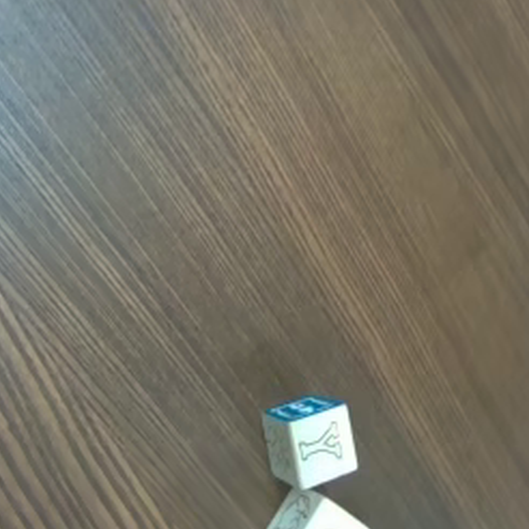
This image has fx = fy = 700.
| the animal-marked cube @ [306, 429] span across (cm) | 4 |
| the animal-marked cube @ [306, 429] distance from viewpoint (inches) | 12 |
